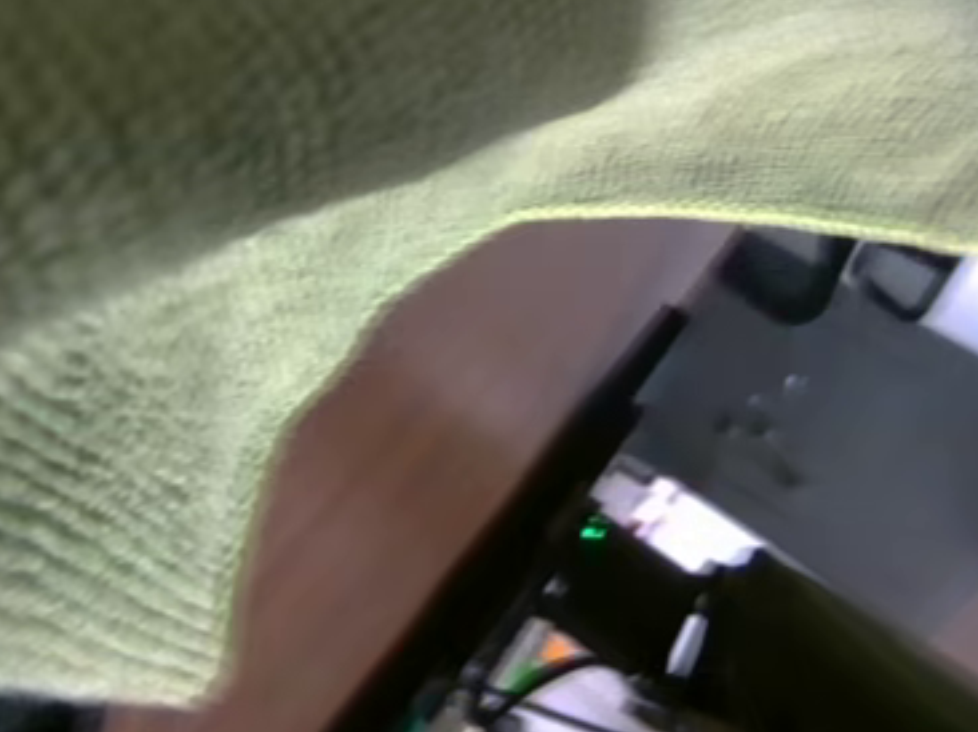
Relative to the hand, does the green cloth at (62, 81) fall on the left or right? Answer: Left
